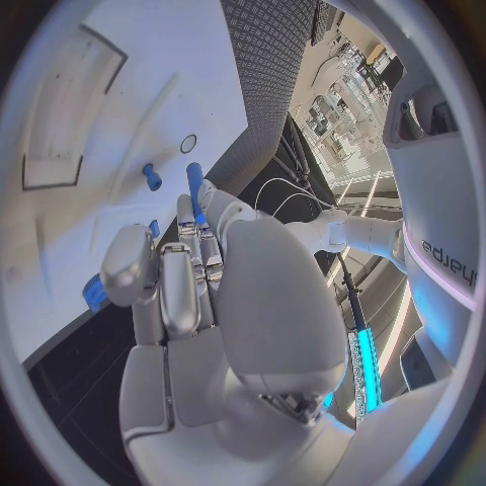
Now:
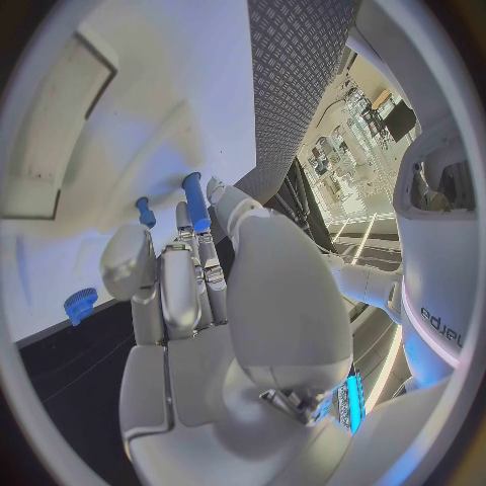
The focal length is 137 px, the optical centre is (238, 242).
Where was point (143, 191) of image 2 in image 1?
[148, 158]
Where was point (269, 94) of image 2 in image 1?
[250, 55]
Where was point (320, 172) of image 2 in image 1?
[319, 133]
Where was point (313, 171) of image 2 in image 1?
[312, 132]
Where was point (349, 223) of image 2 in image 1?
[353, 183]
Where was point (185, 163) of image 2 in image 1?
[182, 127]
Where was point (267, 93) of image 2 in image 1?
[248, 54]
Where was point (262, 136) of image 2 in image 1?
[250, 95]
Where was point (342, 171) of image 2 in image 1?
[342, 130]
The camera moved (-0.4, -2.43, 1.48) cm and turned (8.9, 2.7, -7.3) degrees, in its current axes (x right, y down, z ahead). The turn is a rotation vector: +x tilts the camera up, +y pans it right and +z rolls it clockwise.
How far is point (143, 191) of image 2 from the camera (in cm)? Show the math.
Match in image 1: (148, 158)
Lens distortion: too large to triangulate
Estimated depth ≈ 9.4 cm
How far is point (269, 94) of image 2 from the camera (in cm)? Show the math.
Match in image 1: (250, 55)
Lens distortion: too large to triangulate
Estimated depth ≈ 10.0 cm
